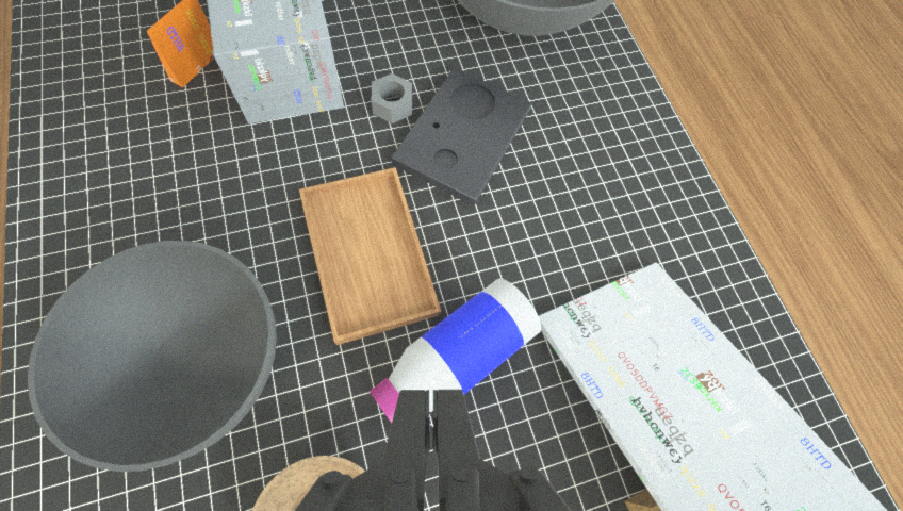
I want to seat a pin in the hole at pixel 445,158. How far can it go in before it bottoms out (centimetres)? 0.3
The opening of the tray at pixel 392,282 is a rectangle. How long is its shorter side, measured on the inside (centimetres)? 6.7
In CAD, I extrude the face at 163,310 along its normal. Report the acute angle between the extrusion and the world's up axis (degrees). 41
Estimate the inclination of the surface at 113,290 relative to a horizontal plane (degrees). 71
